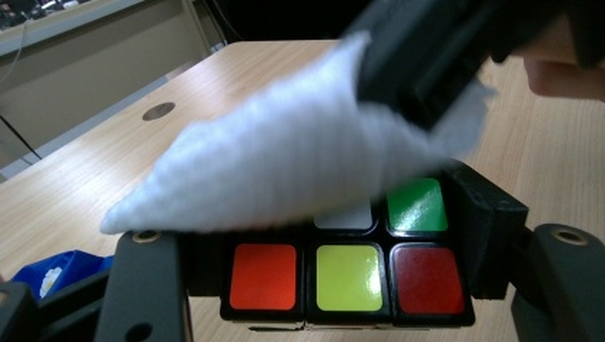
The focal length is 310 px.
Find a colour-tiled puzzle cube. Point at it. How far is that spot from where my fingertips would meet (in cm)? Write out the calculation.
Where the fingertips would meet: pixel (328, 191), depth ≈ 11.4 cm
Colour-tiled puzzle cube: pixel (336, 274), depth ≈ 7.6 cm
Ahead = object depth − fingertip depth = 7.6 − 11.4 = -3.8 cm
Right of the fingertips ≈ -0.1 cm
Down from the fingertips ≈ 1.8 cm
Total distance = √(ahead² + right² + down²) = √((-3.8)² + (-0.1)² + 1.8²) = 4.2 cm
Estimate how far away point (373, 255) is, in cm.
7.8
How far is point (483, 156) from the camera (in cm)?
23.1
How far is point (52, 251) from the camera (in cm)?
26.4
